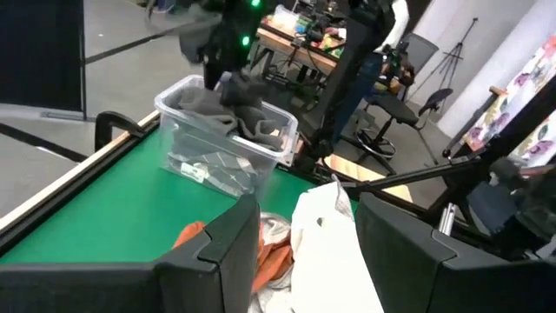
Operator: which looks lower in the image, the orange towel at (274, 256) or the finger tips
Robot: the orange towel at (274, 256)
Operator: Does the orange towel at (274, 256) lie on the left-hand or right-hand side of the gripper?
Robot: left
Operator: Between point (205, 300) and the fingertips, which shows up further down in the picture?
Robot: point (205, 300)
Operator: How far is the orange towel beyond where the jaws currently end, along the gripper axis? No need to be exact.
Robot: 0.25 m
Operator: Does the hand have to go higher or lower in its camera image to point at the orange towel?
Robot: down
